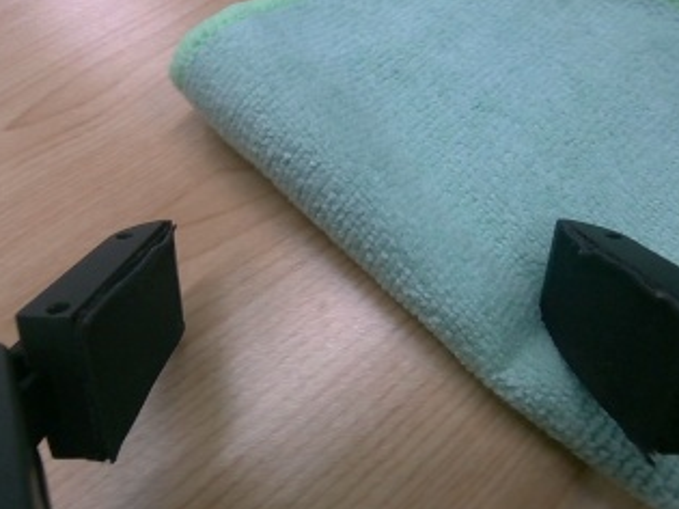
Taking depth into account, what's the distance between pixel 31,270 and pixel 102,324?
Answer: 63 millimetres
Is pixel 626,331 more in the foreground than pixel 236,182?
Answer: yes
Calculate the distance from pixel 574,74 to pixel 505,182.
Answer: 46 millimetres
Say how much deeper pixel 505,182 sits than pixel 102,324.
Answer: 38 millimetres
From where this photo was taken, how far away is pixel 574,74?
Answer: 123 millimetres
How far off is pixel 31,270 from whoever took this picture?
Answer: 111 millimetres
Check: pixel 24,277 nearer than 260 millimetres to camera?
Answer: yes
Let me check the distance from pixel 24,277 to pixel 626,331.
Answer: 125 millimetres
